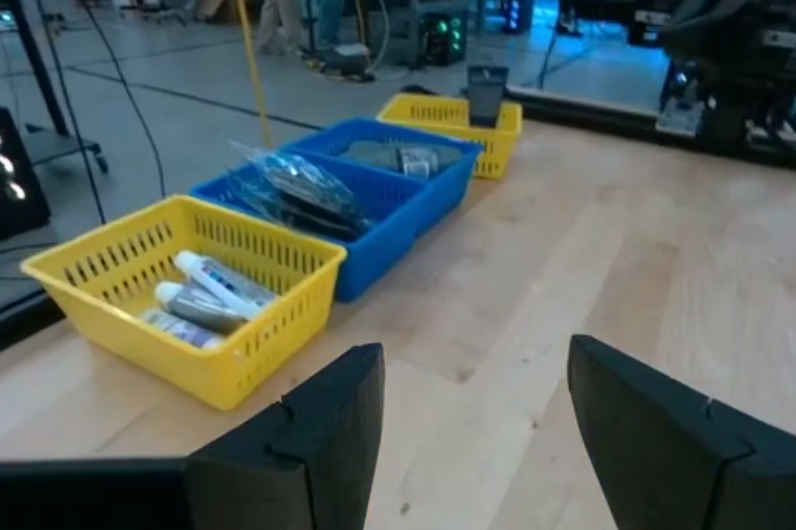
Q1. How much further along its pointing direction must the tool tip go to reach the level of the white cap at pixel column 167, row 289? Tell me briefly.
A1. The white cap at pixel column 167, row 289 is 20.9 centimeters ahead.

Q2. To get my fingers lined up with the white cap at pixel column 167, row 289, which way and how far do I move sideways? Tell me briefly.
A2. Best guess: 18.4 centimeters left.

